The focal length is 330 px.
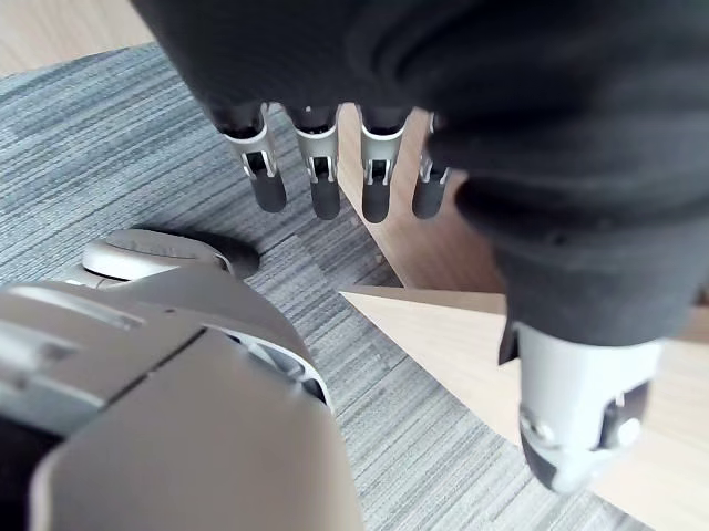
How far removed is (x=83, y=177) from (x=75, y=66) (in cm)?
15.7

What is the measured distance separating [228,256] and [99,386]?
1.604ft

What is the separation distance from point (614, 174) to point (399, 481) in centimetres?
73.2

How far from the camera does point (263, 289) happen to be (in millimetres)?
567

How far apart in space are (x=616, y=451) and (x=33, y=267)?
2.145 feet

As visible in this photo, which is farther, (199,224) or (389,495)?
(389,495)

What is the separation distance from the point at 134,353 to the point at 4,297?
0.05m

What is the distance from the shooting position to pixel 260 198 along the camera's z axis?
0.520ft

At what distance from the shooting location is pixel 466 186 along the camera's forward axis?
6.0 centimetres

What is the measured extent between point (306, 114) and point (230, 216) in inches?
18.47

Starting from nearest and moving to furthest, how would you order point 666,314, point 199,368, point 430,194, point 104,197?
point 666,314, point 199,368, point 430,194, point 104,197

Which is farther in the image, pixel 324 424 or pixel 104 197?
pixel 104 197

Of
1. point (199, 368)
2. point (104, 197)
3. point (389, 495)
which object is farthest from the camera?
point (389, 495)

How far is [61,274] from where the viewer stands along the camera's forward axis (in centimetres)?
47.9

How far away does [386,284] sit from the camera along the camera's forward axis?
25.04 inches

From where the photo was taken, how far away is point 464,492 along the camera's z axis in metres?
0.69

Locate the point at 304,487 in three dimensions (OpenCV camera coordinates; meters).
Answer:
(-0.017, 0.058, 0.092)

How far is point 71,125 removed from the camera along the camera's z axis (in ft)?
1.56

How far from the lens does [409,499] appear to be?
64.9 centimetres

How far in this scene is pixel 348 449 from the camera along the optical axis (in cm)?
61.5

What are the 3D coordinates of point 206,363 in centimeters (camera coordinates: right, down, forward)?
(-4.8, 2.7, 10.1)

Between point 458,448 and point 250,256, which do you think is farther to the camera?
point 458,448

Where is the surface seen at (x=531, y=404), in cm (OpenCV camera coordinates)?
(3.0, 2.4, 6.1)
